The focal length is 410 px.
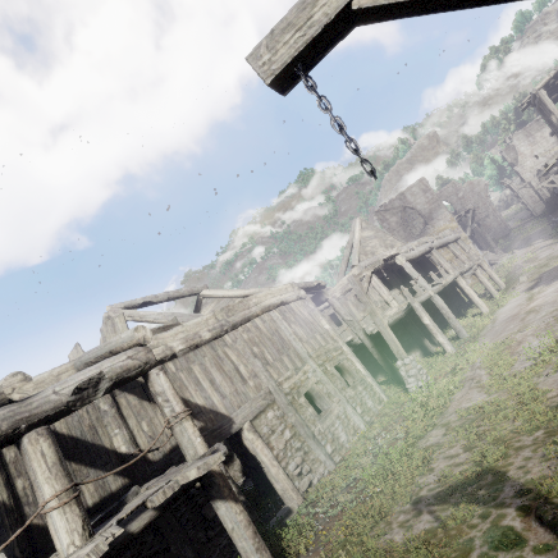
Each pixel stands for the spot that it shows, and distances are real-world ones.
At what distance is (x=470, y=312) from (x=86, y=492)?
80.2 feet

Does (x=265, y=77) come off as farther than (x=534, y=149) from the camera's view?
No

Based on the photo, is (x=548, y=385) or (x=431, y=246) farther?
(x=431, y=246)

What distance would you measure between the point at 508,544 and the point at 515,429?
10.2 feet

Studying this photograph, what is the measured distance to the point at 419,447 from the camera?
31.5 ft

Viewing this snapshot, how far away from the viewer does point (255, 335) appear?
13718 mm

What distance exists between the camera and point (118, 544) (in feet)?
19.0

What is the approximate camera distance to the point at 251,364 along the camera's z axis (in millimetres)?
12756

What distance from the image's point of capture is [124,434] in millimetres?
8928

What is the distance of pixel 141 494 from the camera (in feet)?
23.0

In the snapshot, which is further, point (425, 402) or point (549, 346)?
point (425, 402)

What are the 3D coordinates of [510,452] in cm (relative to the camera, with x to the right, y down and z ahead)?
(387, 289, 708)

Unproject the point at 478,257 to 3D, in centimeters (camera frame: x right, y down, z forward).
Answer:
(1318, -147, 2729)

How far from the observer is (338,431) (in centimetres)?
1340

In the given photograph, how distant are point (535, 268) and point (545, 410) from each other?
24.1m

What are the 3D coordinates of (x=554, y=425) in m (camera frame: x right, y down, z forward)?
(4.54, 2.40, 6.95)

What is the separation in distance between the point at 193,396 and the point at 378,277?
1503 centimetres

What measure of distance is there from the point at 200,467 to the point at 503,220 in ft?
205

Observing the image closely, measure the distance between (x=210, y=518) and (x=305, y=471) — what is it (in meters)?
3.29

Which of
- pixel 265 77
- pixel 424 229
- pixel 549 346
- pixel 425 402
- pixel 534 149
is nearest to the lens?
pixel 265 77

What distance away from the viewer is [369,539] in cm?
687

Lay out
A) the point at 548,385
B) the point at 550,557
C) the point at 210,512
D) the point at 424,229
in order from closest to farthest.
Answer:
1. the point at 550,557
2. the point at 548,385
3. the point at 210,512
4. the point at 424,229

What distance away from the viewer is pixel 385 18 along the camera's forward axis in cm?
177
